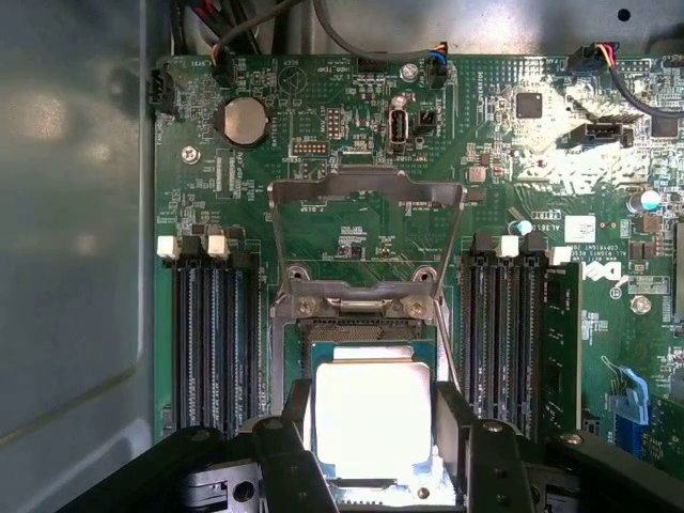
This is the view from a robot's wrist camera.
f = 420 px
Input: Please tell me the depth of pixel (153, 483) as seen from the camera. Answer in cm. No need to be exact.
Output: 8 cm
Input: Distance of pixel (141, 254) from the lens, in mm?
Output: 178 mm
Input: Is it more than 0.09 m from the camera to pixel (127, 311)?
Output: yes
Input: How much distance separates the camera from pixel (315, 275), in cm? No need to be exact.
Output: 18 cm
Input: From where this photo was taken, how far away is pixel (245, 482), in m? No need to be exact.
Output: 0.10 m
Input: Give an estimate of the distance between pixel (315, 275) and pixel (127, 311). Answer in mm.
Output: 78 mm
